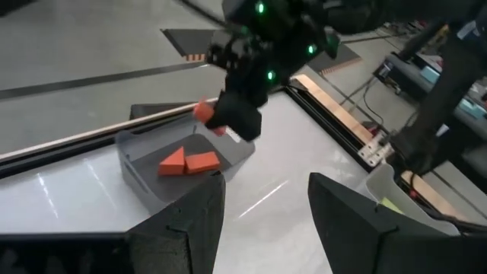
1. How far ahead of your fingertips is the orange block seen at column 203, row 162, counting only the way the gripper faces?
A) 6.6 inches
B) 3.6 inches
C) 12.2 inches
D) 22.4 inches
C
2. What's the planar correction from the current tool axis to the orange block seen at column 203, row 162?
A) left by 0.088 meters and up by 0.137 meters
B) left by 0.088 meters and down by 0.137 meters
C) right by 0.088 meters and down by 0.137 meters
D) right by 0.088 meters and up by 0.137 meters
B
